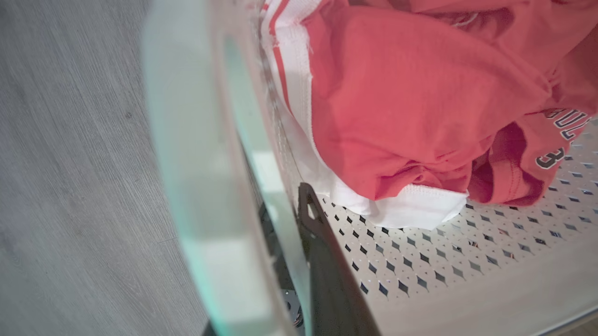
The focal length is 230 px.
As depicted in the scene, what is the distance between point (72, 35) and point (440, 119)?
49.9 centimetres

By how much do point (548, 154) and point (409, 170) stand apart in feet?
0.348

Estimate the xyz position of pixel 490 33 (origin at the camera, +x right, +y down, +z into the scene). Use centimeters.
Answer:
(10.2, -6.8, 11.6)

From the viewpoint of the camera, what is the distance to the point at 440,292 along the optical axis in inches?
5.95

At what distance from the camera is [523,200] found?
7.00 inches

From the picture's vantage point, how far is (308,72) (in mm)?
107

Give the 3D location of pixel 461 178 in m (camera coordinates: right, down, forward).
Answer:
(0.124, 0.013, 0.170)

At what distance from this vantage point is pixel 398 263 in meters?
0.169

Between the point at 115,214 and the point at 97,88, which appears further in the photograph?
the point at 115,214

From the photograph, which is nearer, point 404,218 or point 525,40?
point 525,40

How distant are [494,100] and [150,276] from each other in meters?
0.571

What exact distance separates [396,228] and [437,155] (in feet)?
0.246

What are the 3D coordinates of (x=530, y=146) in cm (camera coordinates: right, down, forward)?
(16.1, -1.1, 15.2)

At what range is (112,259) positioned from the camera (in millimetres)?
422

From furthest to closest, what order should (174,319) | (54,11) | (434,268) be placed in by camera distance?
(174,319)
(54,11)
(434,268)

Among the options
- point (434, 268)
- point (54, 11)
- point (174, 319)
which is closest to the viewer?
point (434, 268)

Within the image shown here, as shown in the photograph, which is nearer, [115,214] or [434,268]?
[434,268]

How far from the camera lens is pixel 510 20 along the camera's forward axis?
0.373ft

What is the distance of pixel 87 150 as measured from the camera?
14.45 inches

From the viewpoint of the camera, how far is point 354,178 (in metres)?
0.145

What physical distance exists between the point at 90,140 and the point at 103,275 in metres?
0.268

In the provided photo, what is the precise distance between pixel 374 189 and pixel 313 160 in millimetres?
52

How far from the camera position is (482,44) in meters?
0.110
